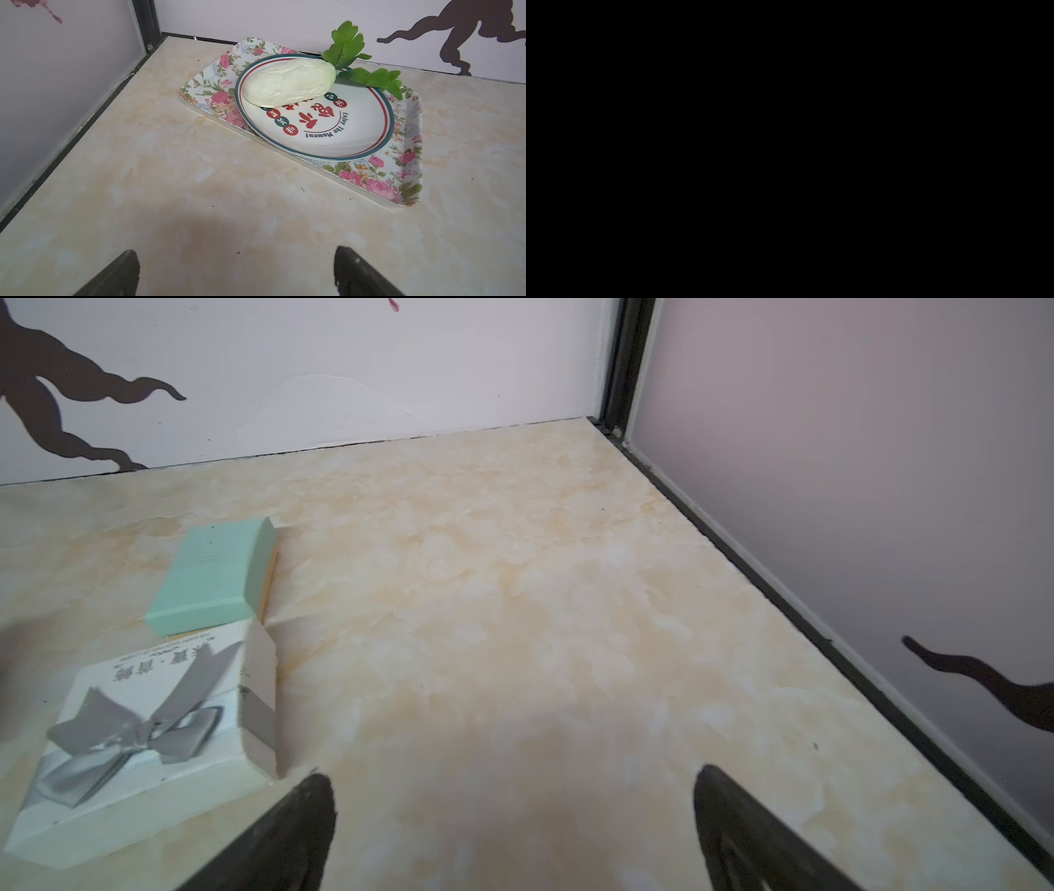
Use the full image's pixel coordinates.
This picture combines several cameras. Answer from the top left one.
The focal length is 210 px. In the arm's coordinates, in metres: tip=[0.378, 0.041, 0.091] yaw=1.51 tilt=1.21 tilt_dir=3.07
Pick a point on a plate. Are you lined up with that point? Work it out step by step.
Plate: at (351, 128)
Where the gripper would land if lowered straight down: (230, 294)
Gap right in the image ≈ 0.146 m
Gap up in the image ≈ 0.156 m
Image right, in the arm's axes = (cos(yaw), sin(yaw)) = (cos(1.51), sin(1.51)) = (0.061, 0.998)
Image up, in the arm's axes = (-sin(yaw), cos(yaw)) = (-0.998, 0.061)
Move = gap right × image right + gap up × image up = 0.146 × (0.061, 0.998) + 0.156 × (-0.998, 0.061) = (-0.147, 0.155) m
Goal = tip + move = (0.378, 0.041) + (-0.147, 0.155) = (0.231, 0.196) m
Distance to move = √((-0.147)² + 0.155²) = 0.214 m
Lined up (within 0.02 m)? 0.214 ≥ 0.02, so no
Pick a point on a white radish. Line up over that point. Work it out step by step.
White radish: at (287, 84)
Where the gripper would land if lowered straight down: (230, 294)
Gap right in the image ≈ 0.064 m
Gap up in the image ≈ 0.187 m
Image right, in the arm's axes = (cos(yaw), sin(yaw)) = (cos(1.51), sin(1.51)) = (0.061, 0.998)
Image up, in the arm's axes = (-sin(yaw), cos(yaw)) = (-0.998, 0.061)
Move = gap right × image right + gap up × image up = 0.064 × (0.061, 0.998) + 0.187 × (-0.998, 0.061) = (-0.183, 0.075) m
Goal = tip + move = (0.378, 0.041) + (-0.183, 0.075) = (0.195, 0.116) m
Distance to move = √((-0.183)² + 0.075²) = 0.198 m
Lined up before the move (within 0.02 m)? 0.198 ≥ 0.02, so no
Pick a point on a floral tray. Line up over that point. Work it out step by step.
Floral tray: at (411, 160)
Where the gripper would land if lowered straight down: (230, 294)
Gap right in the image ≈ 0.200 m
Gap up in the image ≈ 0.115 m
Image right, in the arm's axes = (cos(yaw), sin(yaw)) = (cos(1.51), sin(1.51)) = (0.061, 0.998)
Image up, in the arm's axes = (-sin(yaw), cos(yaw)) = (-0.998, 0.061)
Move = gap right × image right + gap up × image up = 0.200 × (0.061, 0.998) + 0.115 × (-0.998, 0.061) = (-0.103, 0.207) m
Goal = tip + move = (0.378, 0.041) + (-0.103, 0.207) = (0.275, 0.248) m
Distance to move = √((-0.103)² + 0.207²) = 0.231 m
Lined up before the move (within 0.02 m)? 0.231 ≥ 0.02, so no
